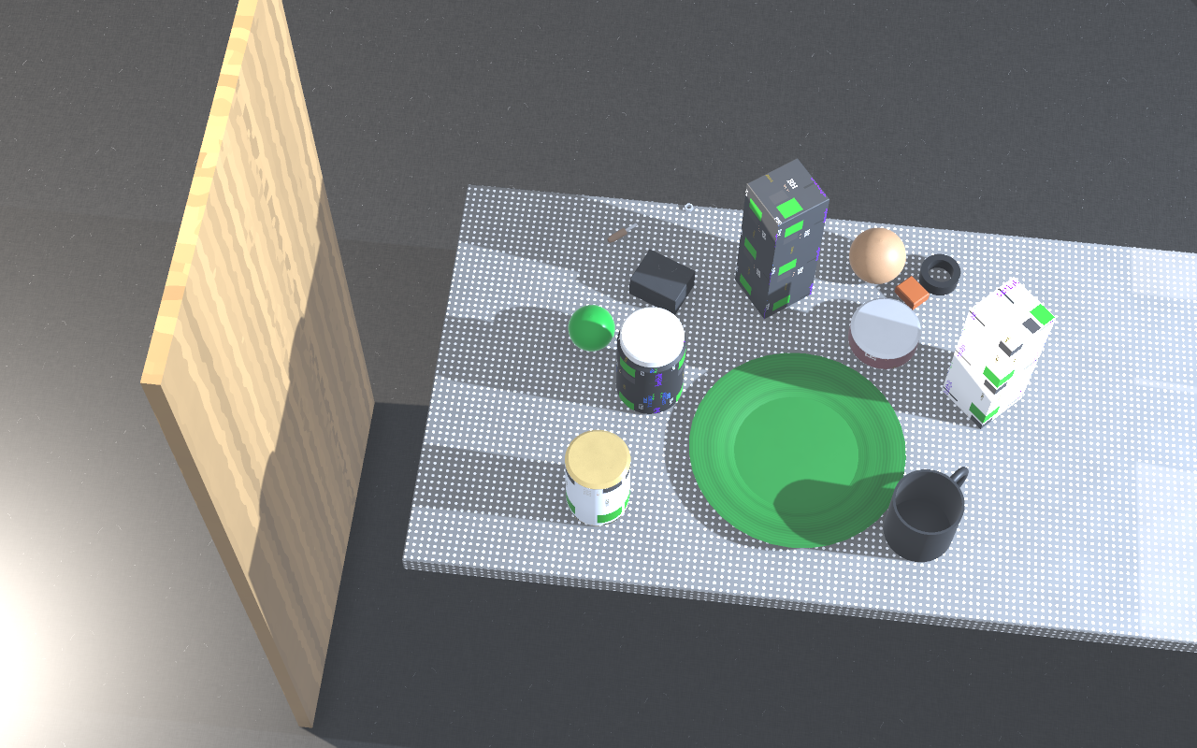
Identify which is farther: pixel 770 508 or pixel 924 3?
pixel 924 3

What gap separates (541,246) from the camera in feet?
7.741

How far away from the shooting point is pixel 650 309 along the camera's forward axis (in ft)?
7.106

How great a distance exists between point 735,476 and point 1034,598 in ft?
1.209

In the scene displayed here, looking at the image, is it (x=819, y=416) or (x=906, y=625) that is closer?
(x=819, y=416)

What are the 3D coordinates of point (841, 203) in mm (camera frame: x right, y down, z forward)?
(414, -291, 3196)

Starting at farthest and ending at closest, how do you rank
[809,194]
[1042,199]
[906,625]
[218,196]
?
[1042,199] > [906,625] > [809,194] > [218,196]

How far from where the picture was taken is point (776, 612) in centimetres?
284.6

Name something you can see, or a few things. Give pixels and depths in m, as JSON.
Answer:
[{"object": "can", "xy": [884, 333], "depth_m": 2.260}, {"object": "ball", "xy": [877, 255], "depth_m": 2.277}]

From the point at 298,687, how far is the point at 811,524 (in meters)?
0.853

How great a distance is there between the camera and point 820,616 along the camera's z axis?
111.95 inches

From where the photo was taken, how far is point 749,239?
2225 mm

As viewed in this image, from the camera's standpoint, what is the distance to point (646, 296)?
2.309m

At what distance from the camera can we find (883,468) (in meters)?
2.200

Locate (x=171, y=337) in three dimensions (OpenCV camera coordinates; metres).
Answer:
(-0.417, -0.036, 1.831)

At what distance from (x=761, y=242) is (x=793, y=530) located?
33.8 centimetres

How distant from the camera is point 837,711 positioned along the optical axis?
277.4 cm

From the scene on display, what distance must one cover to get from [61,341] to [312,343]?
763 mm
